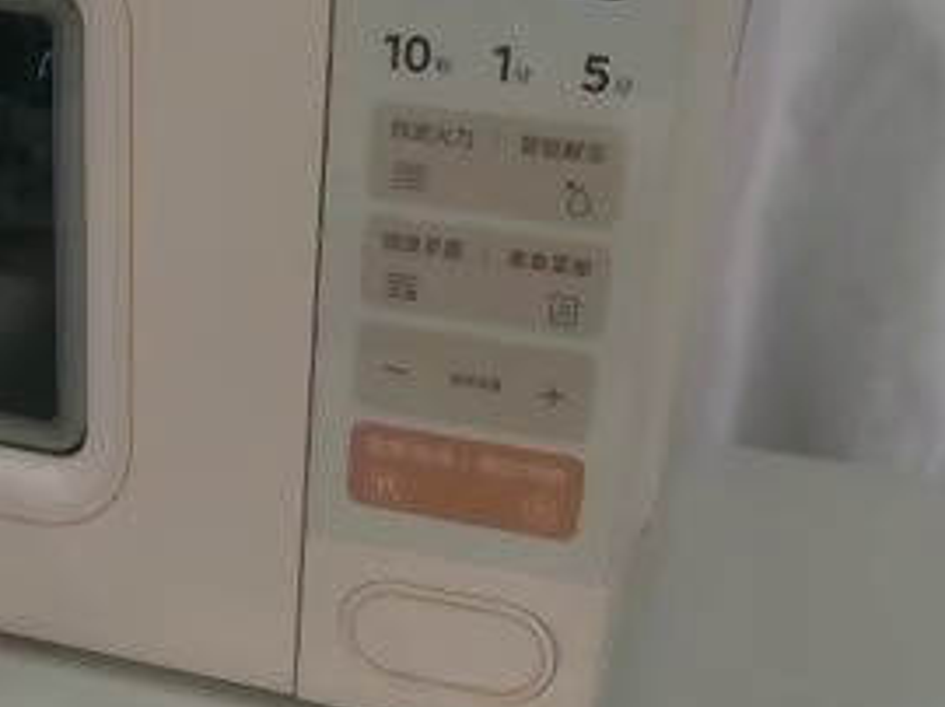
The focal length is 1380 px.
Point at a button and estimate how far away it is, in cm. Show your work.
Position in the image: (463, 642)
Endpoints: (345, 617), (554, 661)
Apparent size = √((554 − 345)² + (661 − 617)²) = 214 px
Physical size ≈ 5.5 cm
Depth = focal length × physical size ÷ apparent size = 1380 × 5.5 ÷ 214 = 35.5 cm
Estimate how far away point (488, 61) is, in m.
0.300
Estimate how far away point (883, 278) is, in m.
0.630
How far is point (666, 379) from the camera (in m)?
0.364
